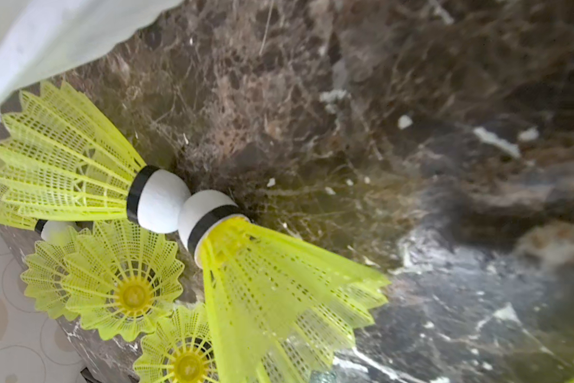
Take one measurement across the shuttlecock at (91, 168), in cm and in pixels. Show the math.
Physical size ≈ 5.0 cm
Edge pixels: (48, 218), (122, 134)
Size in pixels = √((122 − 48)² + (218 − 134)²) = 112 px
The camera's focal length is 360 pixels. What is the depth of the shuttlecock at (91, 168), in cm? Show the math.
Depth = focal length × physical size / size in pixels = 360 × 5.0 / 112 = 16.1 cm
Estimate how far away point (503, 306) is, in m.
0.100
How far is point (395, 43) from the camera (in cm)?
8.7
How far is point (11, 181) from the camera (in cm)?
15.7
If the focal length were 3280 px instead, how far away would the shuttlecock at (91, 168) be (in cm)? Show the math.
Depth = focal length × physical size / size in pixels = 3280 × 5.0 / 112 = 146.4 cm
